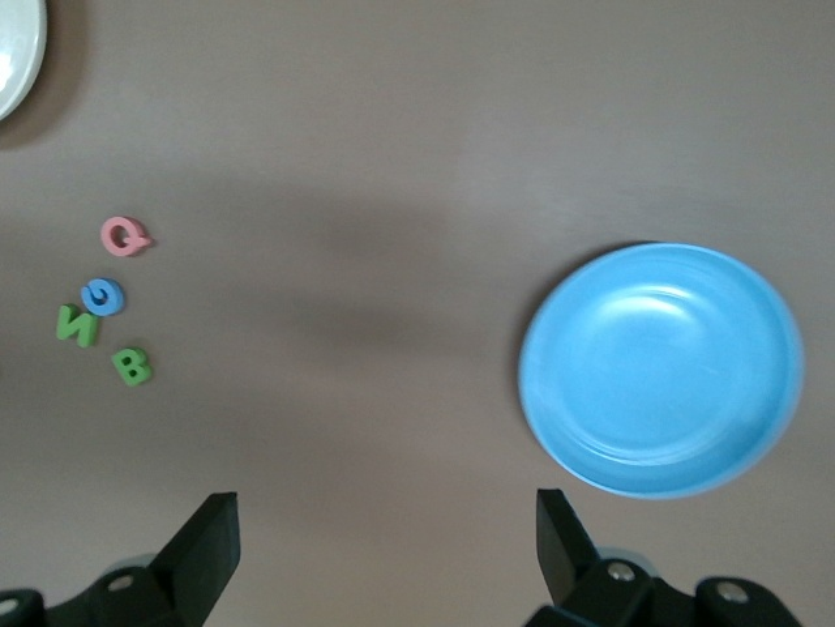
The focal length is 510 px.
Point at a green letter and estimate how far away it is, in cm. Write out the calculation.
Pixel: (73, 323)
Edges: (57, 318), (95, 332)
Span in the image = sqrt((95 - 57)**2 + (332 - 318)**2) = 40 px
Real span ~ 3.5 cm
Distance = focal length * real span / span in the image = 510 * 3.5 / 40 = 44.6 cm
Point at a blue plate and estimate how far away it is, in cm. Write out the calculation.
Pixel: (662, 359)
Edges: (519, 370), (801, 370)
Span in the image = 801 - 519 = 282 px
Real span ~ 20.2 cm
Distance = focal length * real span / span in the image = 510 * 20.2 / 282 = 36.5 cm
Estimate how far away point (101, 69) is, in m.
0.394
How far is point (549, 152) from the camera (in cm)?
37.1
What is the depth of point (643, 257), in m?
0.362
